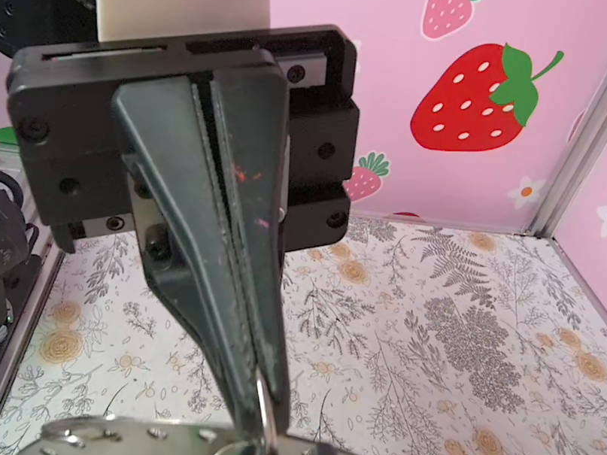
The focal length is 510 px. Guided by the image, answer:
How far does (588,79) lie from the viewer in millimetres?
739

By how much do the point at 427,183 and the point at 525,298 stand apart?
0.720 feet

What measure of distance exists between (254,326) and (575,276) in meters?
0.794

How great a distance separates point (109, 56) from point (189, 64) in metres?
0.024

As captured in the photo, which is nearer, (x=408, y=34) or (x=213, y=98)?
(x=213, y=98)

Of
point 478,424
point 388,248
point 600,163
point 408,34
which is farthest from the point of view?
point 600,163

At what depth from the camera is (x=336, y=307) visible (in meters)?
0.624

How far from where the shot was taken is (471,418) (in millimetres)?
550

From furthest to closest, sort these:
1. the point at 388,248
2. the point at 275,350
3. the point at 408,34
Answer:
the point at 388,248
the point at 408,34
the point at 275,350

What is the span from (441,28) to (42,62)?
0.636 m

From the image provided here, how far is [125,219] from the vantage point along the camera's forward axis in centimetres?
17.1

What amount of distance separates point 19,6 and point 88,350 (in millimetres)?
376

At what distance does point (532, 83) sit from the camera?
0.735 meters

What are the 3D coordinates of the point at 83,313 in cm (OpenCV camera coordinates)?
(-23.5, 8.4, 54.0)

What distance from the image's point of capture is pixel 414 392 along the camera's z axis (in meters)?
0.558

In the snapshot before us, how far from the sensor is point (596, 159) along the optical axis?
2.587 feet

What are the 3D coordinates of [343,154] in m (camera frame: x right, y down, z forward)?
(0.013, -0.024, 0.172)

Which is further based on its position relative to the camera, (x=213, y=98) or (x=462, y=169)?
(x=462, y=169)

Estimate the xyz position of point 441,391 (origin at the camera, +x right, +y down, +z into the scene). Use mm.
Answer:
(149, 164, 567)

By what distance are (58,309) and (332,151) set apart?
46.7cm

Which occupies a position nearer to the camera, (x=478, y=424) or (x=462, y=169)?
(x=478, y=424)

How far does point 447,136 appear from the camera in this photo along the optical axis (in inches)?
30.49

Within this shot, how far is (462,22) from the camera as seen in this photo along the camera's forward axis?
2.205 ft
